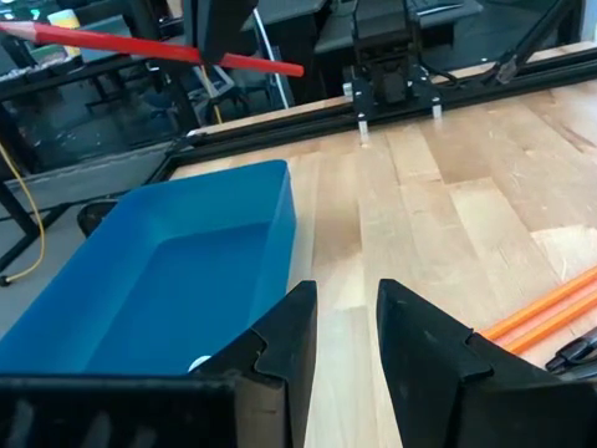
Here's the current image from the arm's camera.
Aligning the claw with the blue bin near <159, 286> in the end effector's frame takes 161 millimetres left and 134 millimetres down.
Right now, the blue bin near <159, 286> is 330 millimetres from the gripper tips.
